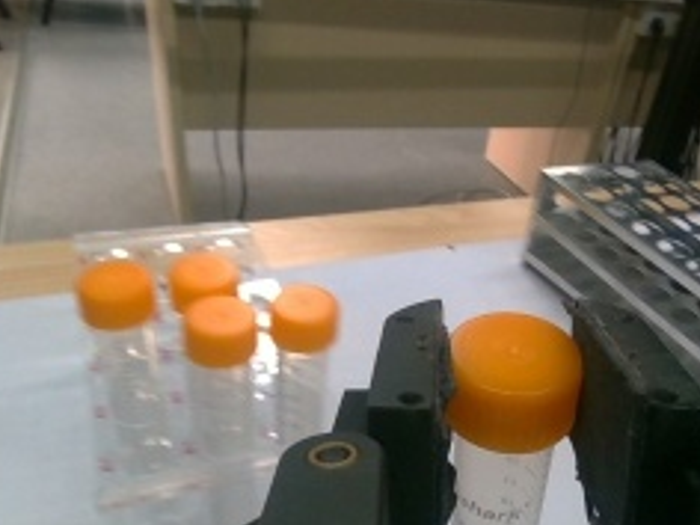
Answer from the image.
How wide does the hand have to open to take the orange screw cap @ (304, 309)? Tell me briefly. Maybe 0.018 m.
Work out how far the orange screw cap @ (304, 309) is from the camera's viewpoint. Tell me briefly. Roughly 0.186 m.
